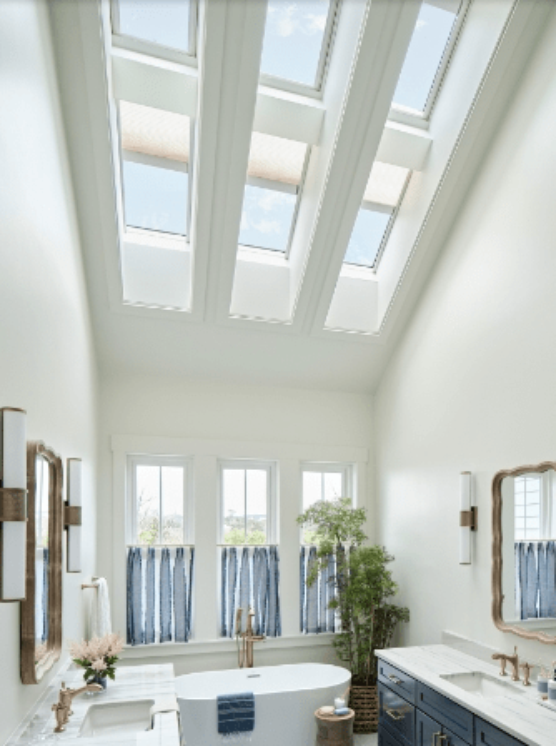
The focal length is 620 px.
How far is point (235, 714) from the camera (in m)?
3.910
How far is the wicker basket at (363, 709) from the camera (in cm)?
455.5
